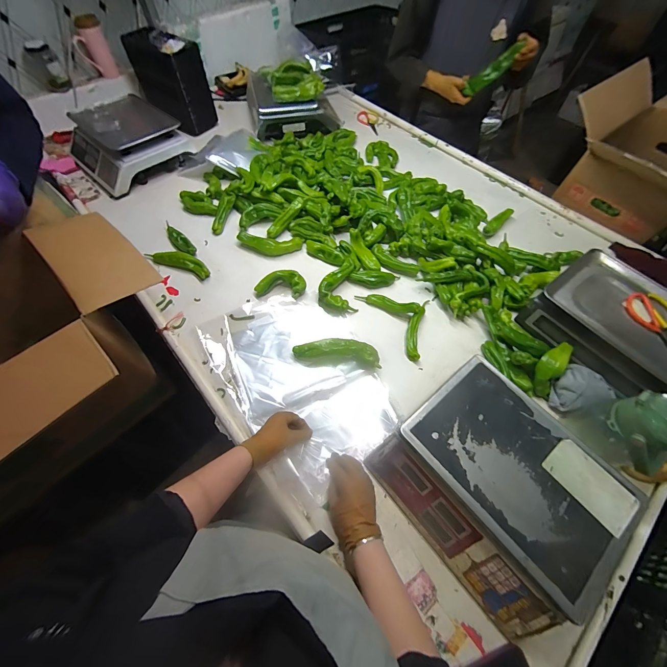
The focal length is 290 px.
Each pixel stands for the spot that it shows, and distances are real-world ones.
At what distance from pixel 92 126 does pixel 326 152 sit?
72.9 cm

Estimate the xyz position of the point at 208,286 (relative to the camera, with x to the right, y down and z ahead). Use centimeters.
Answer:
(-33.5, -12.5, 78.3)

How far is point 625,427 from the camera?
0.472m

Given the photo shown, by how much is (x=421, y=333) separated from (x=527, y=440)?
1.028ft

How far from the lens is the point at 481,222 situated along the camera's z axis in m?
0.880

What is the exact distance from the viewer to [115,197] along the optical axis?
90.7 centimetres

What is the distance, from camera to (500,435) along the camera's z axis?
0.503 meters

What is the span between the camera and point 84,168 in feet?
3.128

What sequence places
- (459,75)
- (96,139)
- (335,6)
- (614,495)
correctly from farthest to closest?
(335,6) → (459,75) → (96,139) → (614,495)

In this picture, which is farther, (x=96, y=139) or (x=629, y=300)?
(x=96, y=139)

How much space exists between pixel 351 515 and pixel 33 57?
1.606m

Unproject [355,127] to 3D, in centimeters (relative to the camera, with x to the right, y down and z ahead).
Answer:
(8.8, -83.2, 118.7)

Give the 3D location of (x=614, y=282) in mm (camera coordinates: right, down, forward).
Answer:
(635, -116, 664)

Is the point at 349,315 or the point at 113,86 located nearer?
the point at 349,315

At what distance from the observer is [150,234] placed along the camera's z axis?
2.672 ft

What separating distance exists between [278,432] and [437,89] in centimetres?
121.9

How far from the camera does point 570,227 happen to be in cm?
91.3

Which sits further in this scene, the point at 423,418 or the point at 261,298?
the point at 261,298

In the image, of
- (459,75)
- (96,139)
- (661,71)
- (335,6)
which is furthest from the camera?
(661,71)

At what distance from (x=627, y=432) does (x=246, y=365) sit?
2.286 feet

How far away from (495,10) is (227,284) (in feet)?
3.802

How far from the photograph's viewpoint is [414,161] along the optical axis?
42.58 inches

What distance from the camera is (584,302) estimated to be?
2.102 ft
